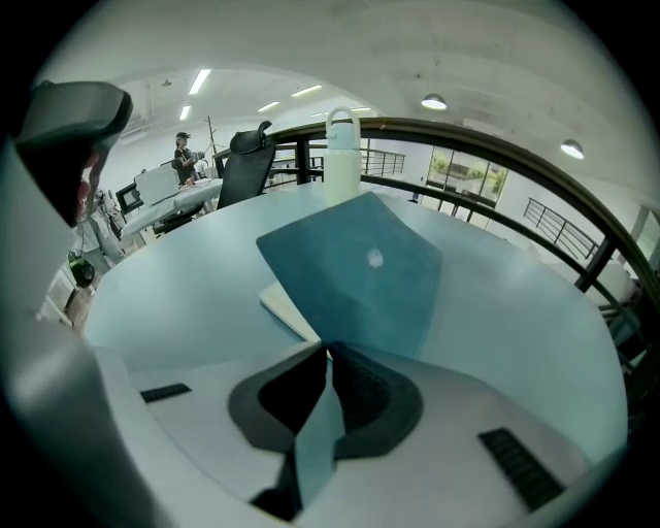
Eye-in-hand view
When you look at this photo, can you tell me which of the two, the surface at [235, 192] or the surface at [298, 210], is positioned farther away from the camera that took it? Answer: The surface at [235, 192]
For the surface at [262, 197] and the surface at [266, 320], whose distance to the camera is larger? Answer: The surface at [262, 197]
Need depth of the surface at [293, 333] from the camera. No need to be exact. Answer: Approximately 126 mm
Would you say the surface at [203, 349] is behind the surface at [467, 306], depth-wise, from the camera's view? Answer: No
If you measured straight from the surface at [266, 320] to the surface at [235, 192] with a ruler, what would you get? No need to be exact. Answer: Approximately 885 mm
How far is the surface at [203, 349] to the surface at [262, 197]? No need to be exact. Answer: Approximately 459 mm
